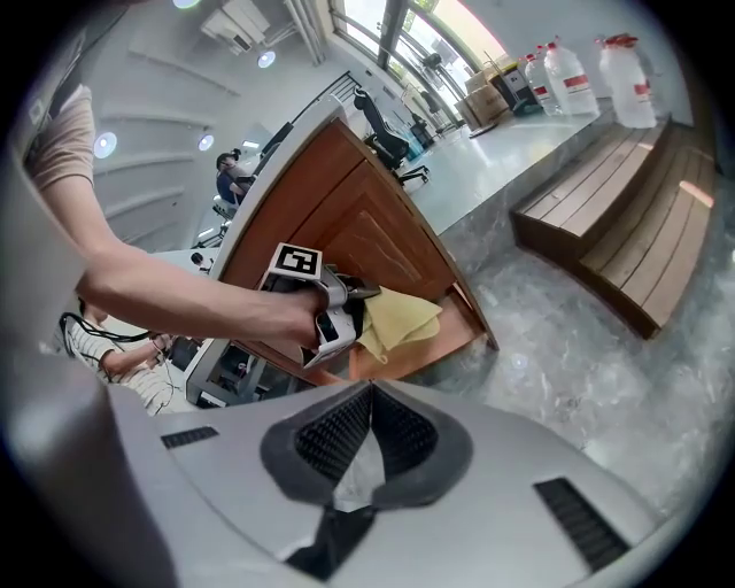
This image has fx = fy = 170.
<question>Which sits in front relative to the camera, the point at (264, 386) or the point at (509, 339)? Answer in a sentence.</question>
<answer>Of the point at (264, 386) and the point at (509, 339), the one in front from the camera's view is the point at (509, 339).</answer>
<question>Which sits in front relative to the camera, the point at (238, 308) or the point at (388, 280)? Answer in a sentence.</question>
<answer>Of the point at (238, 308) and the point at (388, 280), the one in front from the camera's view is the point at (238, 308).</answer>
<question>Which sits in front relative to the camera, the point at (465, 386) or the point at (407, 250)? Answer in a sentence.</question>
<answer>Of the point at (465, 386) and the point at (407, 250), the one in front from the camera's view is the point at (407, 250).</answer>
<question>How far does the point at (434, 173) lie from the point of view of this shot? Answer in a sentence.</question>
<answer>From the lens, the point at (434, 173) is about 1401 millimetres away.</answer>
